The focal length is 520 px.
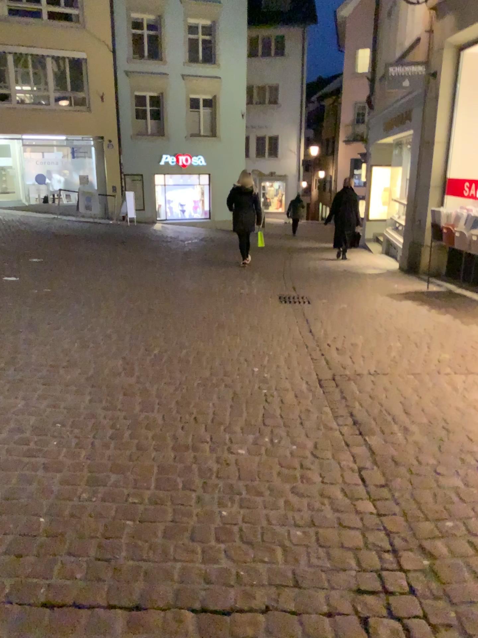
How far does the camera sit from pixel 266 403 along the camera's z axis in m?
3.16

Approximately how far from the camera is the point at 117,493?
2197 mm

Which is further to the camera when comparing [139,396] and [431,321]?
[431,321]

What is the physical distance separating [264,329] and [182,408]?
183cm

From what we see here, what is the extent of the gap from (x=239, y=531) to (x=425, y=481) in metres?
0.94

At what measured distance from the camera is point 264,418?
9.73 ft

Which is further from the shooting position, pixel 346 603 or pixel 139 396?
pixel 139 396

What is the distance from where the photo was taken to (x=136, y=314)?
497 centimetres

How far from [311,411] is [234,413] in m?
0.46

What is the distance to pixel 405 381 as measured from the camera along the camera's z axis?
11.6 feet

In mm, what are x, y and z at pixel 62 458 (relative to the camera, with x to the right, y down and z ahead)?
(-818, 681, 2439)

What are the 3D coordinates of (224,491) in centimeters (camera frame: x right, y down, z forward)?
(-6, 77, 227)

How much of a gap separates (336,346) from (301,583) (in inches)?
104

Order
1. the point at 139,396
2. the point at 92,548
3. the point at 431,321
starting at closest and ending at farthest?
the point at 92,548, the point at 139,396, the point at 431,321

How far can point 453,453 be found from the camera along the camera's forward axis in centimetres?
261

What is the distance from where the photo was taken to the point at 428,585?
179cm

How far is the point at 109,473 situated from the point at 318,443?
3.49ft

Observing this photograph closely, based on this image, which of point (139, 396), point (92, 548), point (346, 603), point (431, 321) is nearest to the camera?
point (346, 603)

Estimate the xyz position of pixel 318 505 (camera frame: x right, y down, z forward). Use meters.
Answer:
(0.34, 0.81, 2.20)

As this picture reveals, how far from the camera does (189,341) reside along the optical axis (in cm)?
426

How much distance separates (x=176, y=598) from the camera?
1671mm

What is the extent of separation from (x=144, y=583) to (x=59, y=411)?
141 cm
